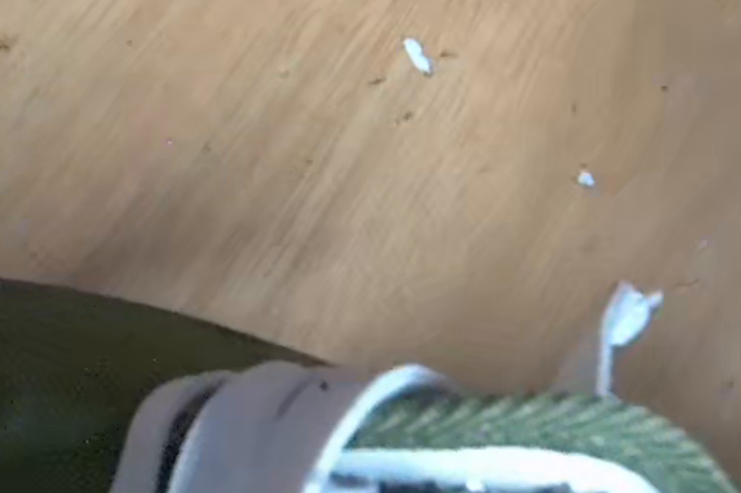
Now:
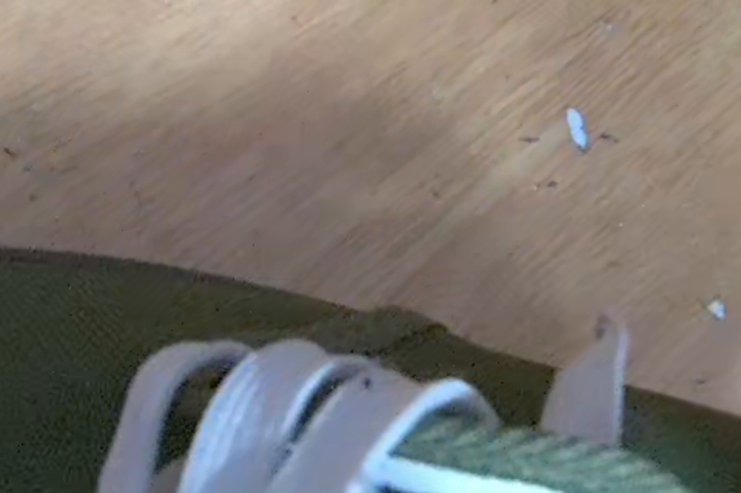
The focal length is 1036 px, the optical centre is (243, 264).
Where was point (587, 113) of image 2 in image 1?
[423, 38]
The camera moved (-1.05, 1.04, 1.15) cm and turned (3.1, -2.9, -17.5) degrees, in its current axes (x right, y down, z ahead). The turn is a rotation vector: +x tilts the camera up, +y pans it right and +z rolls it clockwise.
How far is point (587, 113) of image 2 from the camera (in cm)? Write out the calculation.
Match in image 1: (423, 38)
Lens distortion: small, but non-square pixels can throw off triangulation
Estimated depth ≈ 21.2 cm
